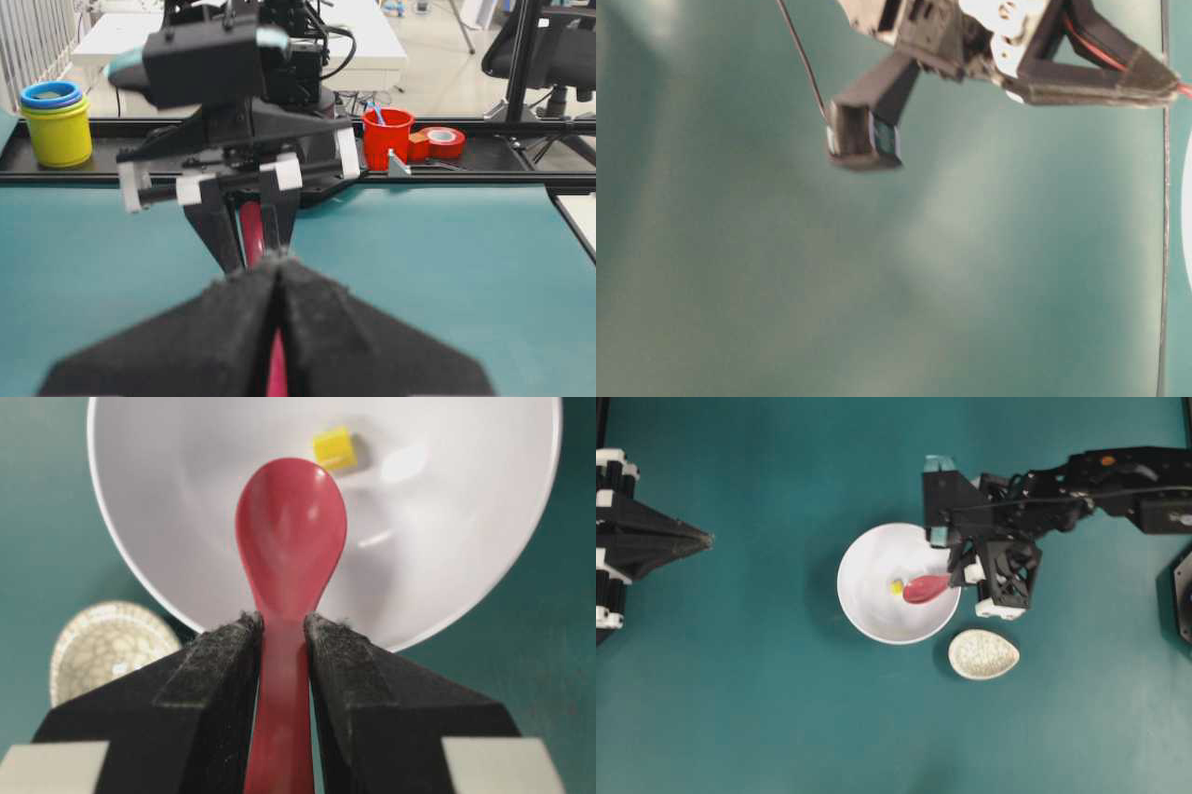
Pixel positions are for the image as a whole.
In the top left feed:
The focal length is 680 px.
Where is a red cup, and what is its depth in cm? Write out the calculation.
Pixel: (388, 134)
Opposite edges: (363, 134), (409, 143)
Span in pixels = sqrt((409 - 363)**2 + (143 - 134)**2) = 47 px
Physical span ~ 5.6 cm
Distance from the camera = focal length * physical span / span in pixels = 680 * 5.6 / 47 = 81.0 cm
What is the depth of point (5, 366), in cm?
54.3
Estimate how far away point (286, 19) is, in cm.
69.3
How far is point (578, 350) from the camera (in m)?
0.562
